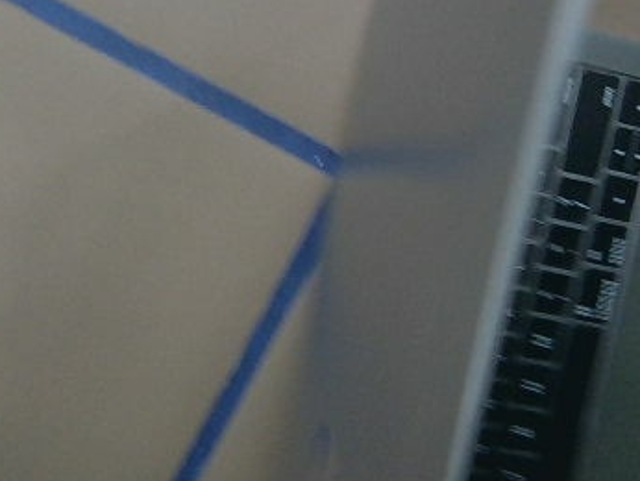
<question>What's the distance to the surface at 74,124 from the camera position (mm)? Number only.</question>
<answer>306</answer>
<question>What's the distance to the surface at 335,263 from the camera position (mm)? Number only.</question>
<answer>302</answer>
<question>What's the distance to the surface at 189,193 from the camera position (mm)? Number only.</question>
<answer>319</answer>
